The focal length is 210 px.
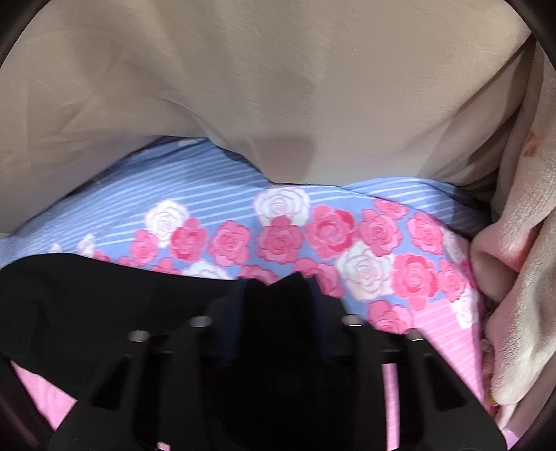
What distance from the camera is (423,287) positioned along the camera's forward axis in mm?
121

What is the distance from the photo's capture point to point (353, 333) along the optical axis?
0.070 m

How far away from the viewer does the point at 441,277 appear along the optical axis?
123 mm

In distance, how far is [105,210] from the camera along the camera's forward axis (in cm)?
16.7

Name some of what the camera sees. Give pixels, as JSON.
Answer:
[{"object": "pale fleece blanket", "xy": [521, 278]}, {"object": "beige cover", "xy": [278, 87]}]

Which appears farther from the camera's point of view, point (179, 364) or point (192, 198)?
point (192, 198)

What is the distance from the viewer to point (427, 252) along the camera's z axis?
0.134 m

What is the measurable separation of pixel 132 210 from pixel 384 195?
8.78 inches

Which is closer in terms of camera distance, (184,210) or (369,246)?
(369,246)

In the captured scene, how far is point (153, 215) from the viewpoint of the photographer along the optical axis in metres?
0.163

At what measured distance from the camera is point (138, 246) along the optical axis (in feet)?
0.485

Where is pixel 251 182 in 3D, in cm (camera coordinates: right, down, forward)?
(-2.1, -3.5, 17.3)

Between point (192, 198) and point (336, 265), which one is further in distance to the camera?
point (192, 198)

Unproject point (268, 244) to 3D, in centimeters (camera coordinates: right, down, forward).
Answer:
(-0.6, 1.4, 14.7)

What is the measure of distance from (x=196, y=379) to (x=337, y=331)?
0.177 feet

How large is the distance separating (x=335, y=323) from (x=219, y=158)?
0.168 metres

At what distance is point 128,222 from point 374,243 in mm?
206

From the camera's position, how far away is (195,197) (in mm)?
169
